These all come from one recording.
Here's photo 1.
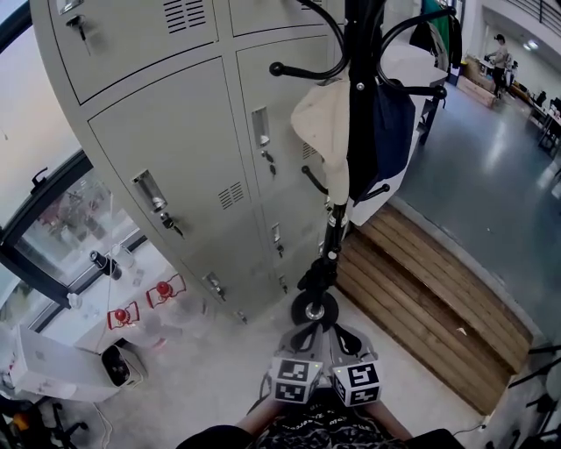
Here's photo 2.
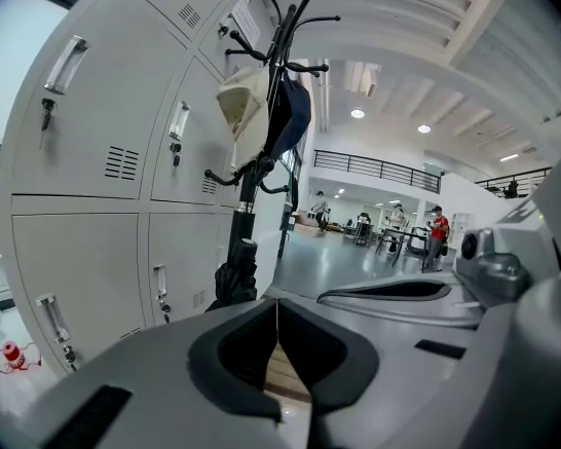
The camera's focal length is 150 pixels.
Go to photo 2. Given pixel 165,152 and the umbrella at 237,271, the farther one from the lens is pixel 165,152.
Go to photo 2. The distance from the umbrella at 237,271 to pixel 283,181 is 97.9 centimetres.
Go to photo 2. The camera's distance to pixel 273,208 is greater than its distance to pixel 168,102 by 79.5 centimetres.
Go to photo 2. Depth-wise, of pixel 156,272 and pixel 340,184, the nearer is pixel 156,272.
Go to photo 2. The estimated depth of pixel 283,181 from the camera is 113.9 centimetres.
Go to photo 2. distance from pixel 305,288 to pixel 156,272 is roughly 136.7 centimetres
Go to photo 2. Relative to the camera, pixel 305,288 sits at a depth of 146.7 centimetres.
